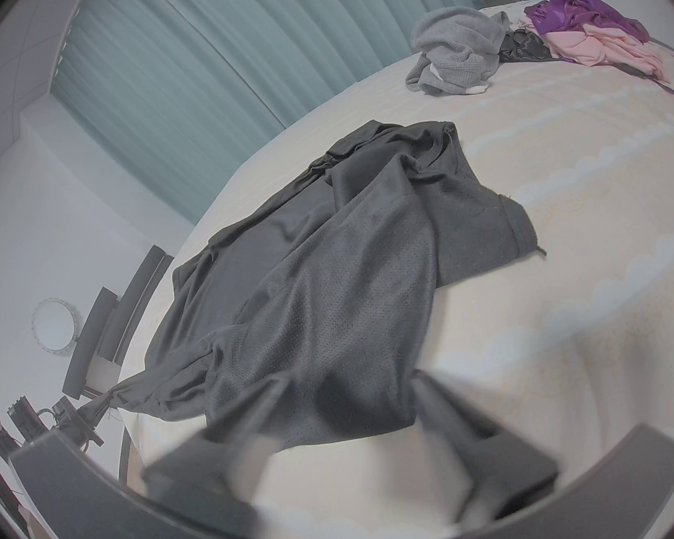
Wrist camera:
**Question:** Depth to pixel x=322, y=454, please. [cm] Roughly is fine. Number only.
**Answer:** 9

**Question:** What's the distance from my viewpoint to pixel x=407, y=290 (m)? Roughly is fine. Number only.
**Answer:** 0.10

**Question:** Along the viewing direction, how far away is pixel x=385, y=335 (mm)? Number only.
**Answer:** 98

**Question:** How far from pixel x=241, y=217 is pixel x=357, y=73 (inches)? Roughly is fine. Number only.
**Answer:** 51

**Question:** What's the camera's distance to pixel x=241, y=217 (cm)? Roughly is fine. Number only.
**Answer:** 40

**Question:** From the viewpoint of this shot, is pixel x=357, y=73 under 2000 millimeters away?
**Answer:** yes

